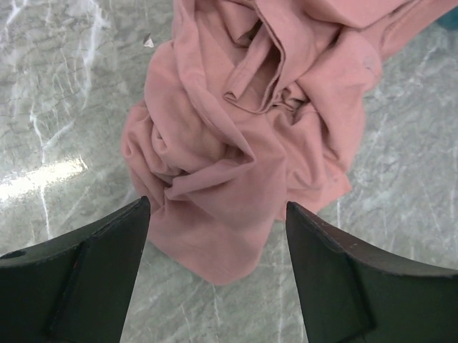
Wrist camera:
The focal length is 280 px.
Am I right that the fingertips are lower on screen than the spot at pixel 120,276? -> No.
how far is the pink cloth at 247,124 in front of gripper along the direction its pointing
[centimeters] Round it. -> Along the gripper's pointing direction, the pink cloth at 247,124 lies ahead of the fingertips by 9 cm.
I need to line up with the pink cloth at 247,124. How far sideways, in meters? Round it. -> The sideways correction needed to align the end effector with the pink cloth at 247,124 is 0.02 m to the right.
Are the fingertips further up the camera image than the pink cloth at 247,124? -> No.
